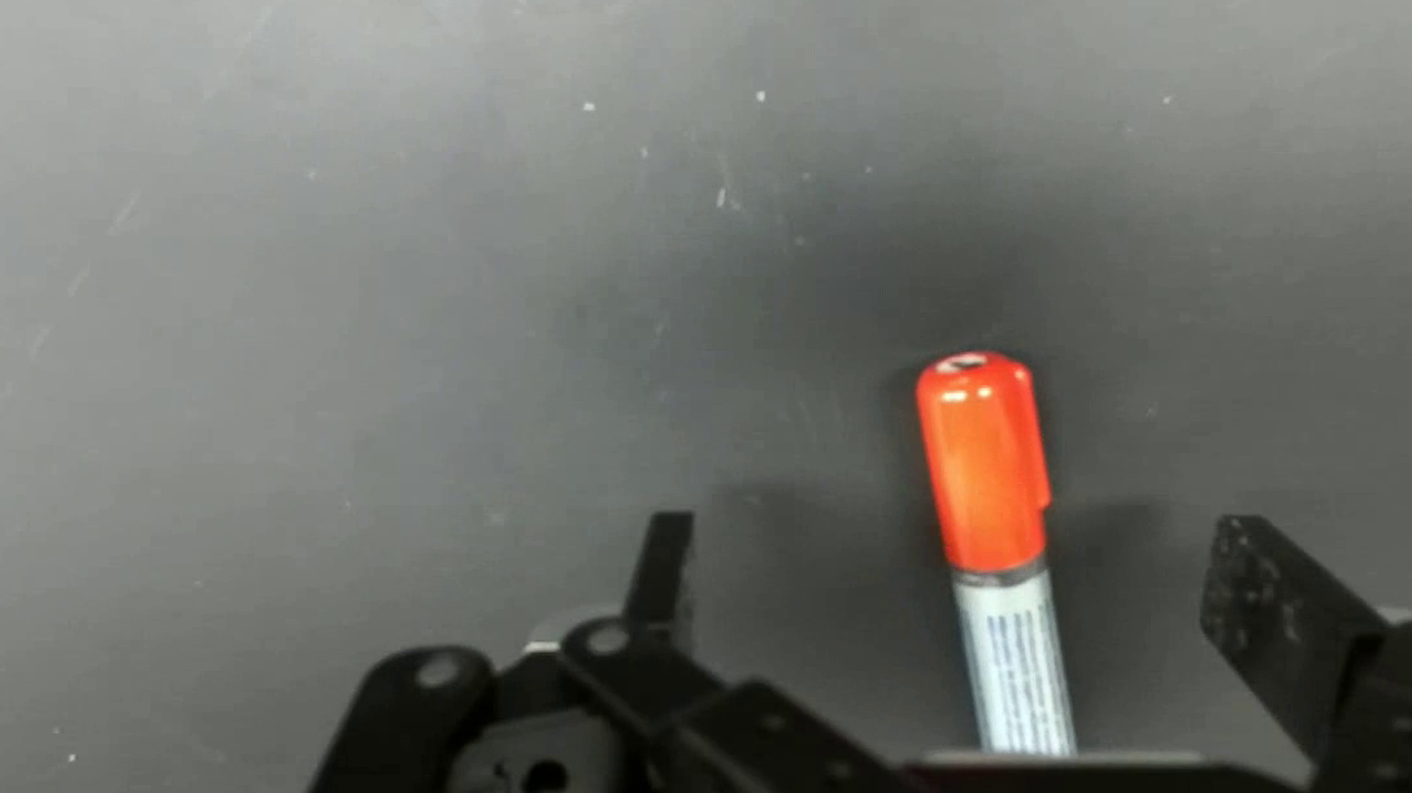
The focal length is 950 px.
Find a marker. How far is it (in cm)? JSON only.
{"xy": [978, 417], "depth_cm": 16.2}
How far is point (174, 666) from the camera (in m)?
0.207
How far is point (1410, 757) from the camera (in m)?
0.088
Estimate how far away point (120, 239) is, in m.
0.177
